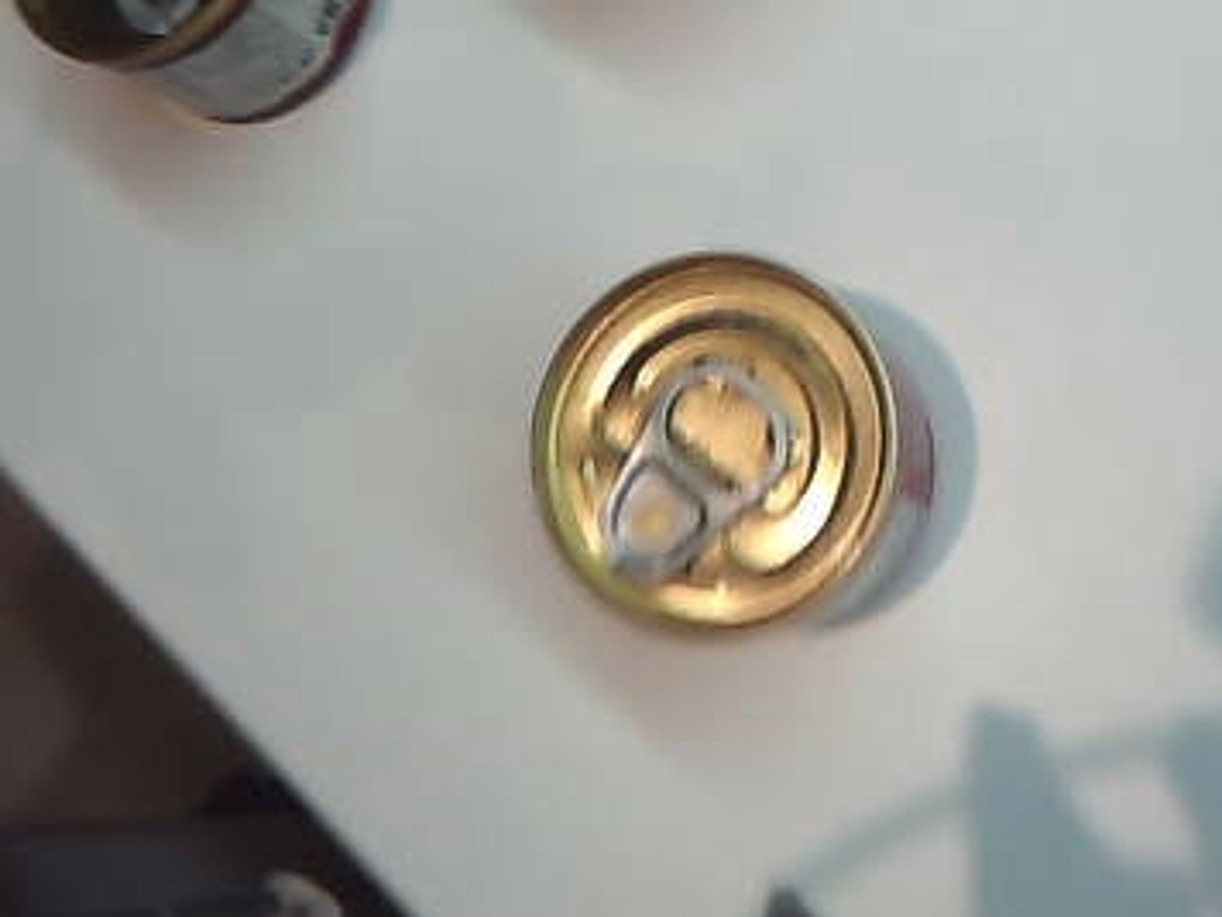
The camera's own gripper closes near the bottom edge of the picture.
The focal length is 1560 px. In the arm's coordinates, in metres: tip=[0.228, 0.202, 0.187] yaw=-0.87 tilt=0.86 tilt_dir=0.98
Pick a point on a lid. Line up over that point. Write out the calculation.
Lid: at (712, 413)
Where the gripper would land: (970, 803)
Gap right in the picture ≈ -0.030 m
Gap up in the picture ≈ 0.054 m
Picture right, in the arm's axes = (cos(yaw), sin(yaw)) = (cos(-0.87), sin(-0.87)) = (0.645, -0.764)
Picture up, in the arm's axes = (-sin(yaw), cos(yaw)) = (0.764, 0.645)
Move = gap right × picture right + gap up × picture up = -0.030 × (0.645, -0.764) + 0.054 × (0.764, 0.645) = (0.022, 0.058) m
Goal = tip + move = (0.228, 0.202) + (0.022, 0.058) = (0.250, 0.260) m
Distance to move = √(0.022² + 0.058²) = 0.062 m
Lined up before the move (within 0.02 m)? 0.062 ≥ 0.02, so no
